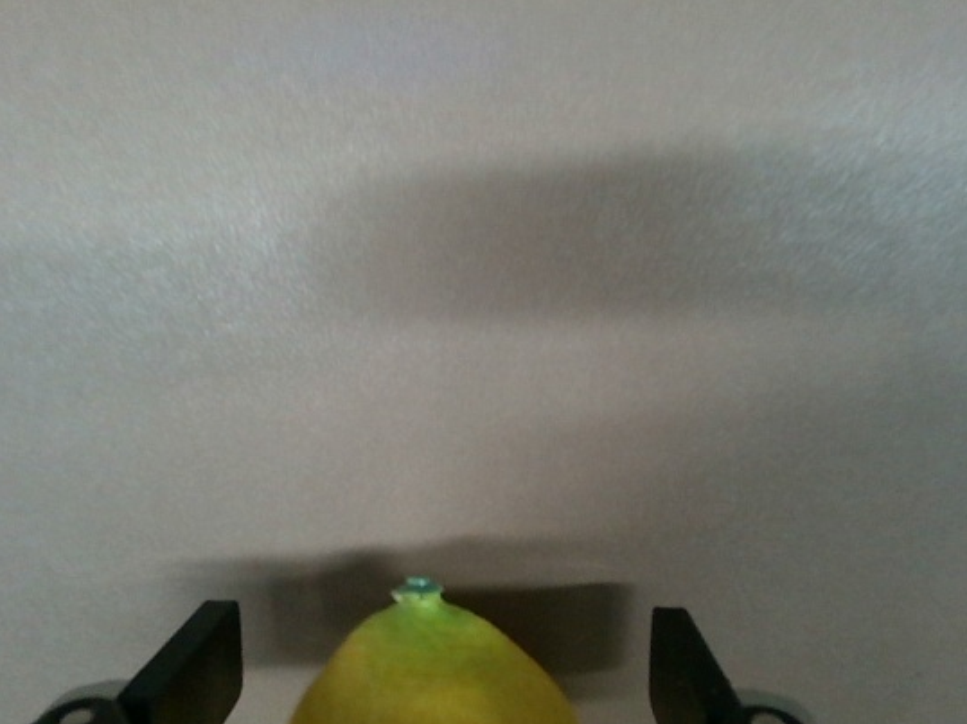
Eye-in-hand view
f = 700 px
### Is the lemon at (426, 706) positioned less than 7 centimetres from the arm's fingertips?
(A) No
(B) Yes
B

